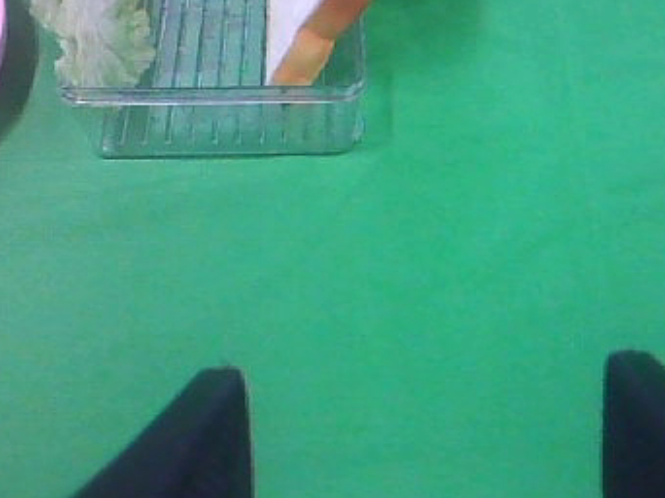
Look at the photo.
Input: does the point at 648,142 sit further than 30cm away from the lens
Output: Yes.
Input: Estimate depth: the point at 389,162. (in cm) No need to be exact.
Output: 46cm.
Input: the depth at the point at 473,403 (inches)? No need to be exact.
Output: 15in.
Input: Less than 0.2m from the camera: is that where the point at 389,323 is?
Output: No.
